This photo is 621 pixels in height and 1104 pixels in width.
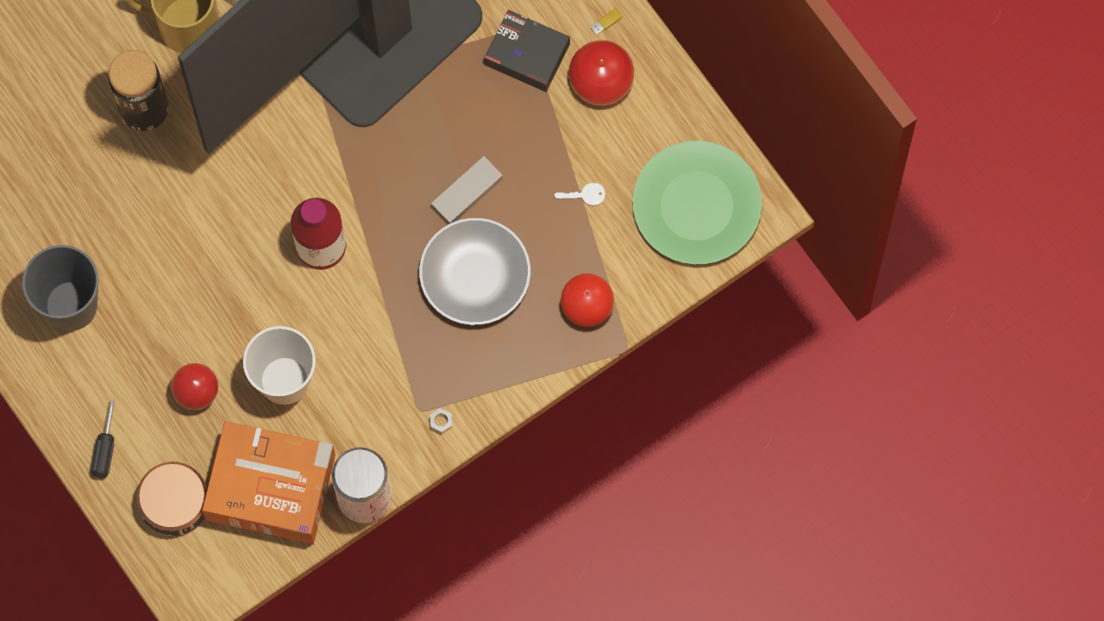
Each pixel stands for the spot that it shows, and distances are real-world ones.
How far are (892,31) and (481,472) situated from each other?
855 millimetres

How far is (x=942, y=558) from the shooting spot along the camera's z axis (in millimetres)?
5676

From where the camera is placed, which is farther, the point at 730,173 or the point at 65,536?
the point at 65,536

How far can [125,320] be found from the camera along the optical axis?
5081mm

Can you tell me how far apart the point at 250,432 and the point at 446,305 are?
0.29 m

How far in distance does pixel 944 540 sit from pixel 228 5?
1262 millimetres

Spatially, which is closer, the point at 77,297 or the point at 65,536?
the point at 77,297

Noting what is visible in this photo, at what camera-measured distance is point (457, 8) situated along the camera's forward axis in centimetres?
517.2

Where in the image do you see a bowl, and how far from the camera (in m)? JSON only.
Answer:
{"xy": [474, 271], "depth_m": 5.088}

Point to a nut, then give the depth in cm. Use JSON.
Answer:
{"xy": [438, 414], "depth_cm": 503.6}

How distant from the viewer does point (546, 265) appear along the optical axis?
16.711ft

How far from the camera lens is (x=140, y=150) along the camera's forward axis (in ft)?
16.86

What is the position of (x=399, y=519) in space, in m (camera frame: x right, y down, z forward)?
(-0.207, 0.285, 5.696)

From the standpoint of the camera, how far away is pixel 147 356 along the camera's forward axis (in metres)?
5.07

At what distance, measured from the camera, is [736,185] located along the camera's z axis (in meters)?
5.11

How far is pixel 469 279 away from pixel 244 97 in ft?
1.20

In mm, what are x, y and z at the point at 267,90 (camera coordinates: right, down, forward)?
(-340, -263, 5000)

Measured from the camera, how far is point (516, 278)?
5079mm
